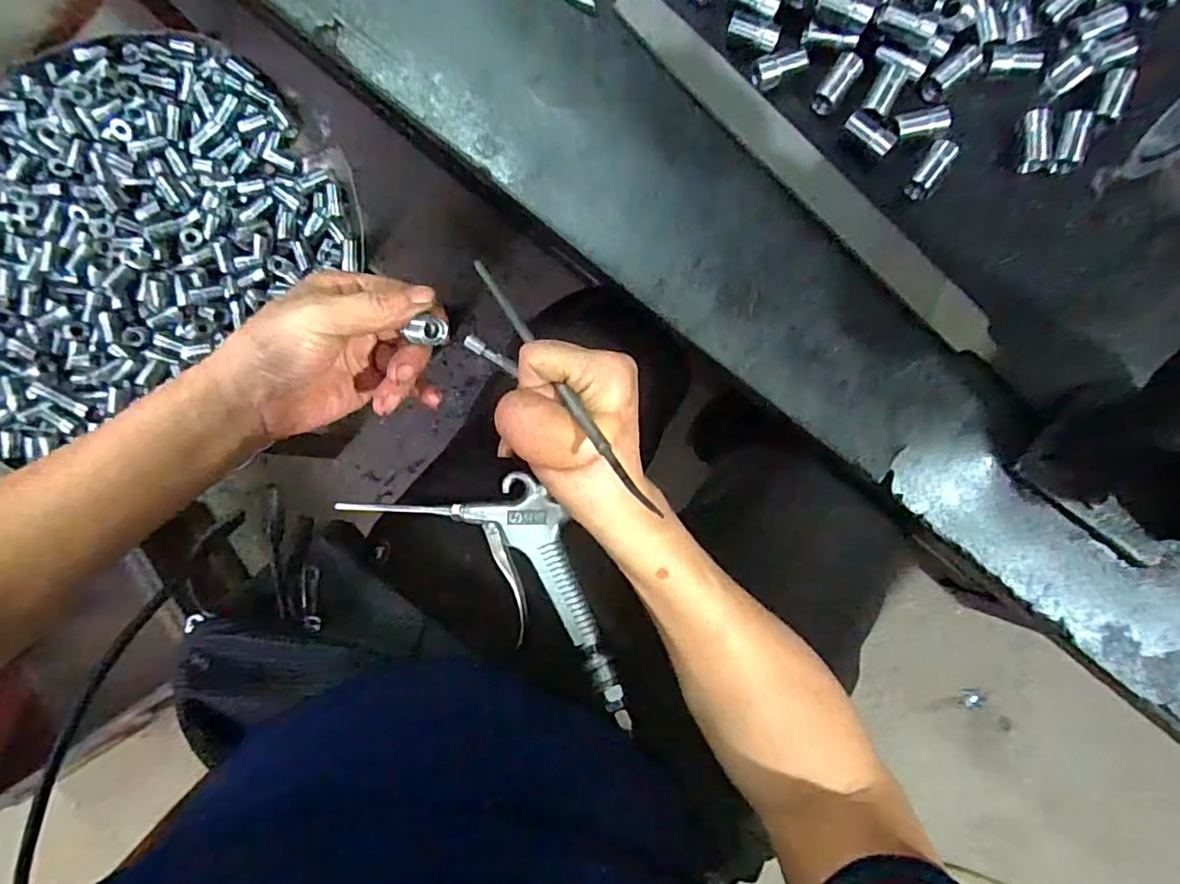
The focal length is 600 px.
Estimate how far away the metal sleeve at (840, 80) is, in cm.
30.2
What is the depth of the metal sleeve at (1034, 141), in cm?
29.7
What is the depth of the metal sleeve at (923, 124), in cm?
29.7
